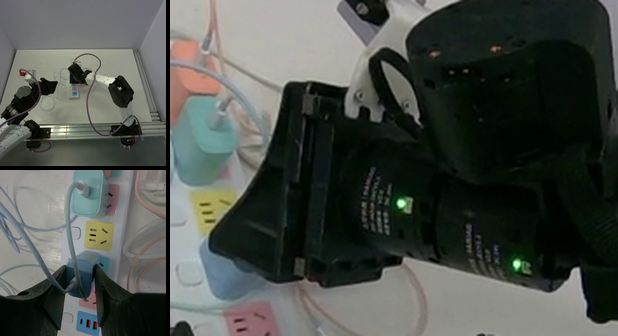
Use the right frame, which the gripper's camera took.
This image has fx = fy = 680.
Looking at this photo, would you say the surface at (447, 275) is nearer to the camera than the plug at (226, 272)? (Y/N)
N.
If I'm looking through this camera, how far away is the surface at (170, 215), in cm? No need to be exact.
43 centimeters.
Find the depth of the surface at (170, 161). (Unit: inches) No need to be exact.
18 inches.
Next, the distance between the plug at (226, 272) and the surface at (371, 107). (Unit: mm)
152 millimeters.
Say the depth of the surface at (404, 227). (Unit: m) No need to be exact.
0.32 meters.
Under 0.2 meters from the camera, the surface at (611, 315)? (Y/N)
N.
